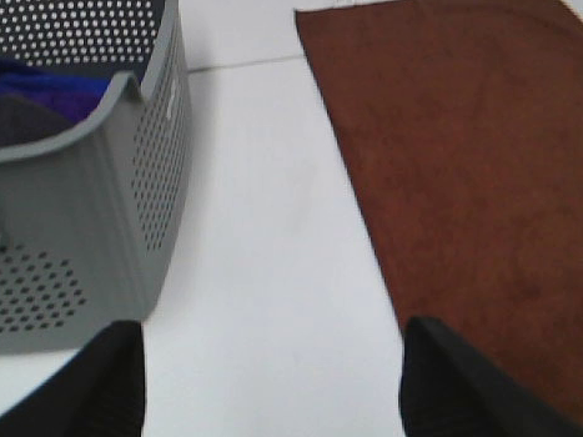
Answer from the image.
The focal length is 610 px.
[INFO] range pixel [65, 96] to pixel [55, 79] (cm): 5.2
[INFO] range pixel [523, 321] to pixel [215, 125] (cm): 35.0
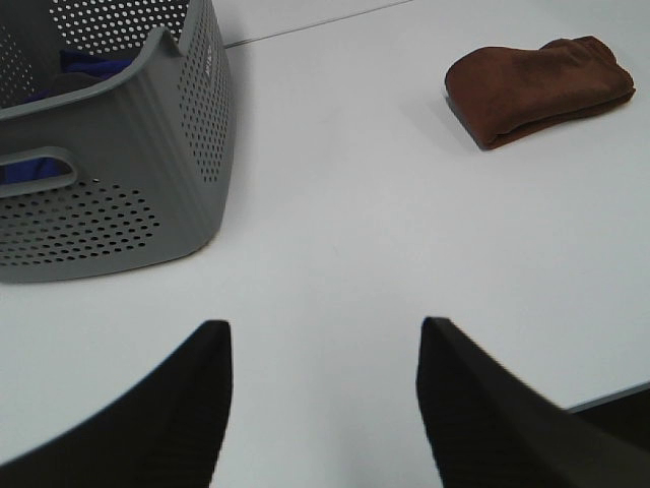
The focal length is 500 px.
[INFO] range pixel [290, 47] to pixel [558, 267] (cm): 44.3
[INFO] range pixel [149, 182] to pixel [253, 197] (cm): 13.5
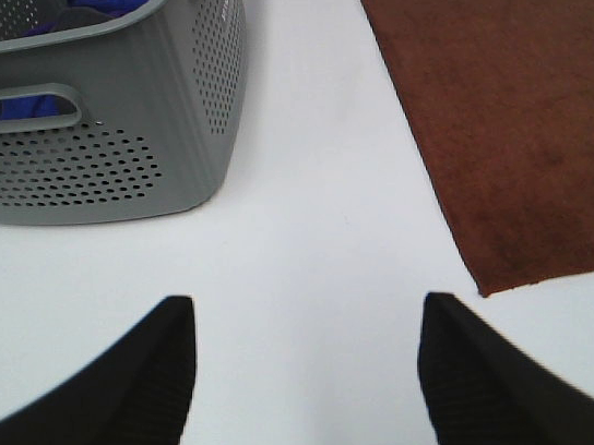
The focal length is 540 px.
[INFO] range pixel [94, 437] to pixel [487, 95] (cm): 50.8
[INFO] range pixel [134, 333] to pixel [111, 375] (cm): 1.4
